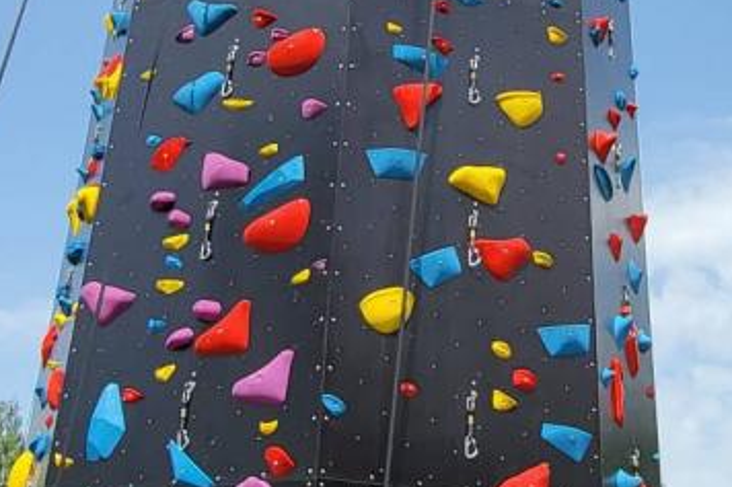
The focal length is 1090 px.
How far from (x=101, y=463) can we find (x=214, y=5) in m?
2.10

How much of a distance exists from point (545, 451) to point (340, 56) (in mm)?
1855

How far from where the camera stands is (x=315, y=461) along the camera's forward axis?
4030 mm

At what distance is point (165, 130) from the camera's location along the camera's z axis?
503 centimetres

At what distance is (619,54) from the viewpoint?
5.69m

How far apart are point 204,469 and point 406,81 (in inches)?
70.5

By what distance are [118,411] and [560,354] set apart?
181cm

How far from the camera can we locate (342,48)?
15.4 ft

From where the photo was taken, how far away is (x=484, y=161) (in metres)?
4.74

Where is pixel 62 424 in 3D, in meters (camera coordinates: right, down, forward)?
(-1.25, 0.74, 4.74)

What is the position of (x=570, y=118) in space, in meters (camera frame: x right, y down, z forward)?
(0.96, -0.58, 5.01)

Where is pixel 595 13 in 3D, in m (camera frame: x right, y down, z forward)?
(1.18, -1.18, 5.45)

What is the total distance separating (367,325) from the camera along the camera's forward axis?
4267mm

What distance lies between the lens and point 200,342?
4.44 m

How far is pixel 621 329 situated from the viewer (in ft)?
16.1

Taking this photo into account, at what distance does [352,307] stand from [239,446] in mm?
659

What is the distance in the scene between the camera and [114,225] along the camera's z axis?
16.4 ft

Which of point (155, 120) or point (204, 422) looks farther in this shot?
point (155, 120)

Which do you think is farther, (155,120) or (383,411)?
(155,120)

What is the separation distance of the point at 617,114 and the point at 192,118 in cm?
212
